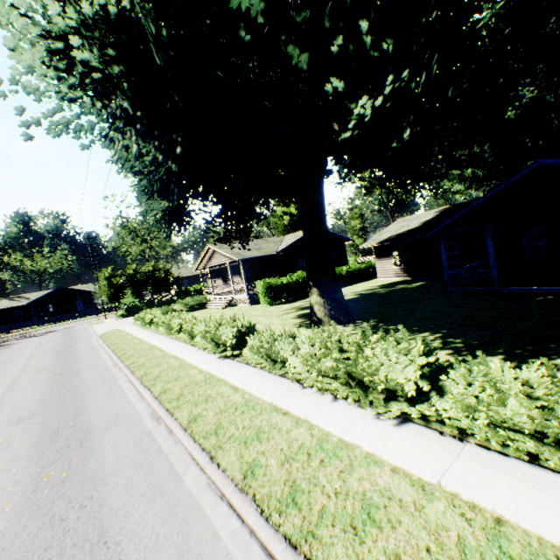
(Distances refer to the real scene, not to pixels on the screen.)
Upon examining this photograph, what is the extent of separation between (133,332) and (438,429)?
74.8ft

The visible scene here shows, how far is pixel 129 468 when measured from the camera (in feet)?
18.5

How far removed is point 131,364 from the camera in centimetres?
1304

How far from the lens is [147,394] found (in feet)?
29.8

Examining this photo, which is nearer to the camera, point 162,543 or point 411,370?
point 162,543

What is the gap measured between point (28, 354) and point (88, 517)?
77.8 ft

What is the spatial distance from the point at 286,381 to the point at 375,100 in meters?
8.16

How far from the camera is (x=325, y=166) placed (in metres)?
11.2

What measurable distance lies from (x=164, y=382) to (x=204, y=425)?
13.3ft

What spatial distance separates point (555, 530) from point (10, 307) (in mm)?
76626

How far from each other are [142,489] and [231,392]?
3.28m

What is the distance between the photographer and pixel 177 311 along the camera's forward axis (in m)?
30.1

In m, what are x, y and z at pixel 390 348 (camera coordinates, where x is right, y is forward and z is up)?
(2.33, 5.91, -1.45)

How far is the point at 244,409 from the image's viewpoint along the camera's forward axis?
274 inches

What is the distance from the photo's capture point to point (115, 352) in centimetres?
1639

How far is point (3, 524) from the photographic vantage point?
15.5 feet

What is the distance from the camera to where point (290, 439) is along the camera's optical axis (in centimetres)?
544

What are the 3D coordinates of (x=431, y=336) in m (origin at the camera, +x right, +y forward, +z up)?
(5.36, 9.89, -1.99)

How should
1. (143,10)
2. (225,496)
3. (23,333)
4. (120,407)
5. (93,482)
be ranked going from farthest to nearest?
(23,333)
(120,407)
(143,10)
(93,482)
(225,496)

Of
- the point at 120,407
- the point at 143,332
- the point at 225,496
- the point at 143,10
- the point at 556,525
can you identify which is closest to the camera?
the point at 556,525

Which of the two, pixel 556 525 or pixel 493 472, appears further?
pixel 493 472

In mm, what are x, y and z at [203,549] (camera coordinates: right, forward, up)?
(-1007, 3684, -3551)
